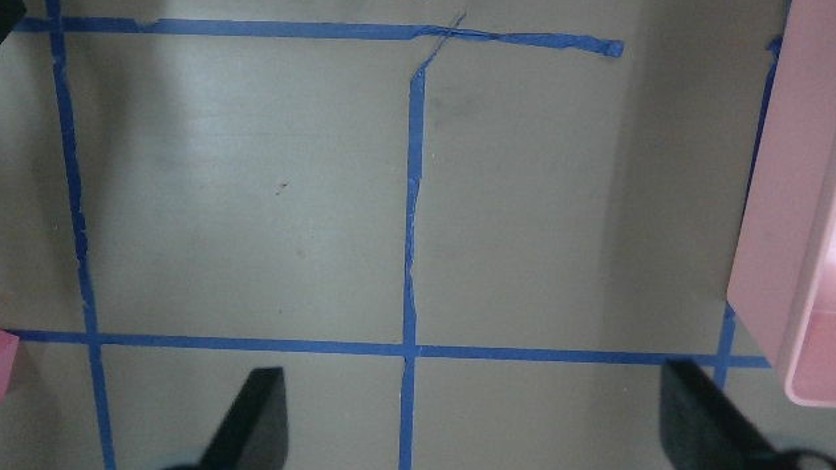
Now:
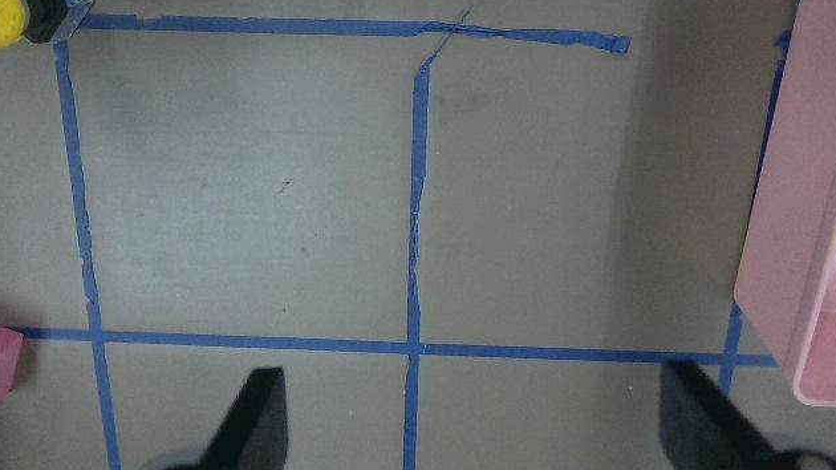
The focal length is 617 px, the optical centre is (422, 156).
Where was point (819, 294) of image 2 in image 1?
[810, 294]
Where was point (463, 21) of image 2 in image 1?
[459, 25]
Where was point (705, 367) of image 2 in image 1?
[703, 367]
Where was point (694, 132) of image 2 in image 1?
[687, 134]
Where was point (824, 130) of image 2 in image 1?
[815, 133]
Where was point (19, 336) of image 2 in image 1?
[15, 339]
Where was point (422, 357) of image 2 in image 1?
[418, 359]
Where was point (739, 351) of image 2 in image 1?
[732, 352]
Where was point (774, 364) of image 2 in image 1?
[766, 365]
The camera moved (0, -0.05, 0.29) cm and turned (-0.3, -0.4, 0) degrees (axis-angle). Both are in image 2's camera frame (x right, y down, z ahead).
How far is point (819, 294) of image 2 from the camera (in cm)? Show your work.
Match in image 1: (810, 294)
Lens distortion: small
With the camera's turn undone = (810, 294) rotated by (0.3, 0.4, 0) degrees = (816, 291)
Disparity in x = 816 - 819 = -3 px, too small to triangulate
Estimated depth ~ 33.4 cm
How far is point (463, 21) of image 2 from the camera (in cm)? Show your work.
Match in image 1: (459, 25)
Lens distortion: small
With the camera's turn undone = (459, 25) rotated by (0.3, 0.4, 0) degrees = (463, 22)
Disparity in y = 22 - 21 = 1 px, too small to triangulate
Estimated depth ~ 40.1 cm
